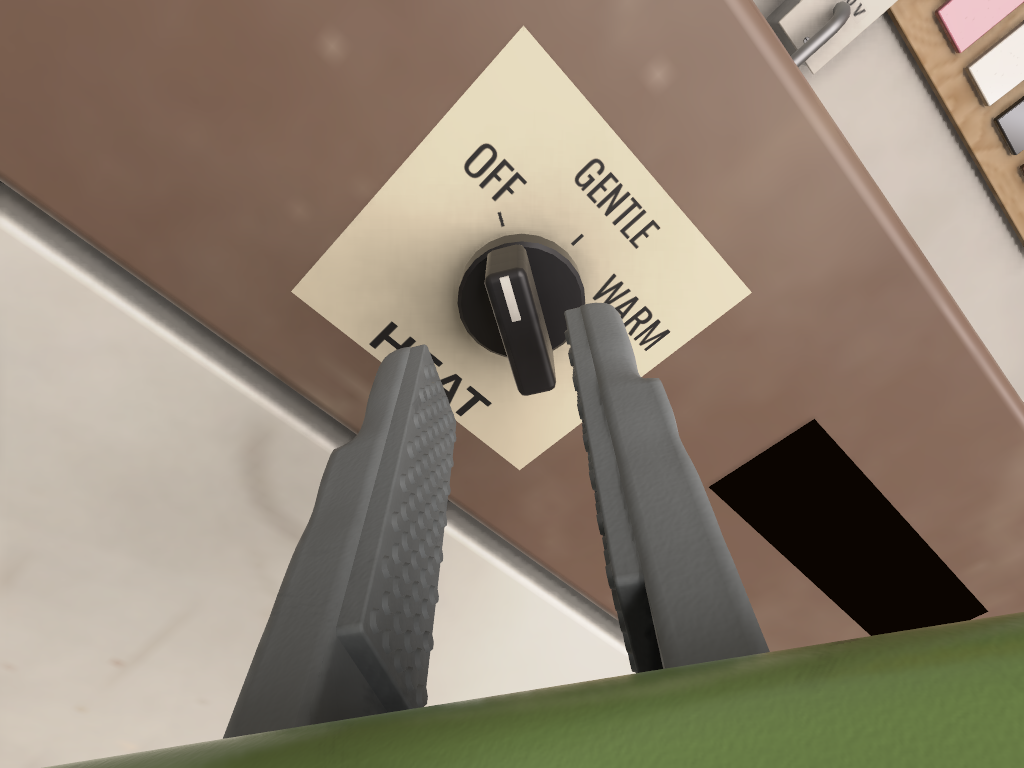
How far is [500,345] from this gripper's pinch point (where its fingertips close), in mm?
23

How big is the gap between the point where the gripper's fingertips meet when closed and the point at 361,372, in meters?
0.06

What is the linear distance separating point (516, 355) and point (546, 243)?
0.102 feet

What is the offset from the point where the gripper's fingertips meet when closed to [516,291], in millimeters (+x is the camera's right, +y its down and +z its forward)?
(2, -11, -6)

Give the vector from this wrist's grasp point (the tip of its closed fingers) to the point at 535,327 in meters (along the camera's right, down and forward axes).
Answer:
(0.007, -0.003, -0.001)

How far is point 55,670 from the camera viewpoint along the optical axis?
26.1 centimetres

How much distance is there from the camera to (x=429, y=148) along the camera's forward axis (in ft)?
0.49

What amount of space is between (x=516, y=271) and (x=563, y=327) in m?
0.03

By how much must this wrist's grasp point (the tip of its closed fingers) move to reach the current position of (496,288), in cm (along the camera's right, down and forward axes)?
(-0.2, -1.1, -0.6)

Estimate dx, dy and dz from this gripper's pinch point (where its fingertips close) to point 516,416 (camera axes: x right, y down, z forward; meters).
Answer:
(0.003, 0.021, 0.046)

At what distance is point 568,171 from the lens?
153 millimetres

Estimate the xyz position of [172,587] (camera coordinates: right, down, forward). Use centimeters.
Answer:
(-12.9, 7.7, 23.3)

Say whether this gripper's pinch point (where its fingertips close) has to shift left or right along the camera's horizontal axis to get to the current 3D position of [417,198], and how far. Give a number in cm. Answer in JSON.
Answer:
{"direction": "left", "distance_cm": 2.3}

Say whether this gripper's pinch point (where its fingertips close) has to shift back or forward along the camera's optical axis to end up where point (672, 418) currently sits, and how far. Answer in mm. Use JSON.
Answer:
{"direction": "back", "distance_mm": 57}

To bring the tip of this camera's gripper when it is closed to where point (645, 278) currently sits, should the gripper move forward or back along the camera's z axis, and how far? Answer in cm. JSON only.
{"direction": "forward", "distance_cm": 2.2}

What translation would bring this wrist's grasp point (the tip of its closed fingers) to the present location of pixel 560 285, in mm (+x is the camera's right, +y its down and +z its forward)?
(14, -15, 14)

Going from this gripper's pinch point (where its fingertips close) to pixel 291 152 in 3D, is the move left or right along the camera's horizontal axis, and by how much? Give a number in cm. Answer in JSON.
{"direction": "left", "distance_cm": 5.3}

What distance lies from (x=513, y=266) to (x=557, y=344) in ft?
0.12

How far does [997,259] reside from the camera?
2.594 feet

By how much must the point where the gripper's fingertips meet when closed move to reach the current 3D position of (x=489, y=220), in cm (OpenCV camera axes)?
(-0.5, -3.2, 1.3)
